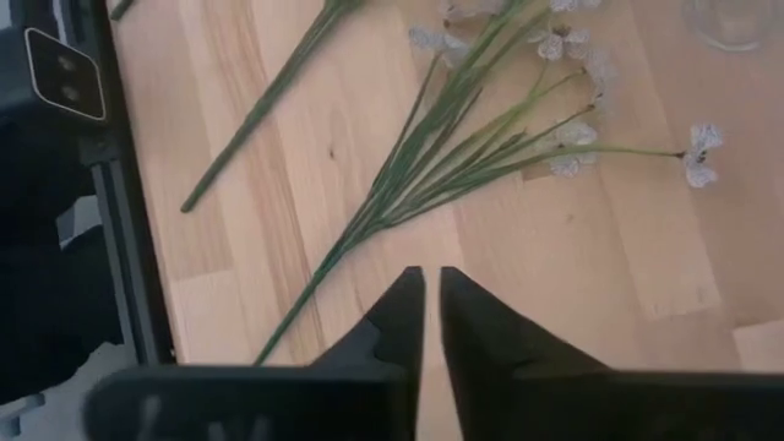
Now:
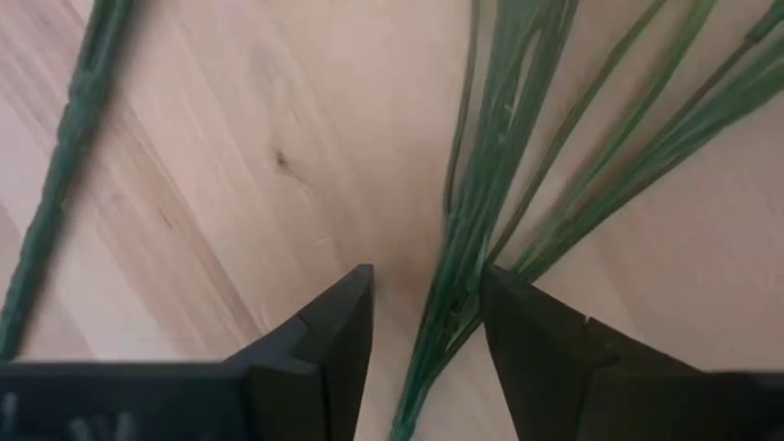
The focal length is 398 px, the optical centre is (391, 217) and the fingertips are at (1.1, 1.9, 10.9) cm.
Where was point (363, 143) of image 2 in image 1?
[367, 155]
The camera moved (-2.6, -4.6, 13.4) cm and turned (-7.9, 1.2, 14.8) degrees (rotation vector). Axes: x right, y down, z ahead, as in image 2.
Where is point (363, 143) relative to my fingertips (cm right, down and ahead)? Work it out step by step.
Match in image 1: (367, 155)
Lens distortion: small
Without the rotation = (367, 155) rotated by (7.9, -1.2, -14.8) degrees = (335, 107)
Disparity in y = 107 - 143 = -36 px
Pixels from centre = 107 - 217 = -110 px
Depth = (focal length * move down - pixels from centre * move ahead) / disparity = (398 * (-4.6) - (-110) * 13.4) / (-36) = (-1830.8 - (-1474)) / (-36) = -356.8 / (-36) = 9.9 cm
Right of the camera = (x - centre x) * depth / focal length = (363 - 391) * 9.9 / 398 = -0.7 cm
Down from the camera = (y - centre y) * depth / focal length = (143 - 217) * 9.9 / 398 = -1.8 cm
From the fingertips = (right, down, depth) - fingertips = (-0.7, -1.8, 9.9) - (1.1, 1.9, 10.9) = (-1.8, -3.7, -1.0) cm
Between the fingers? no
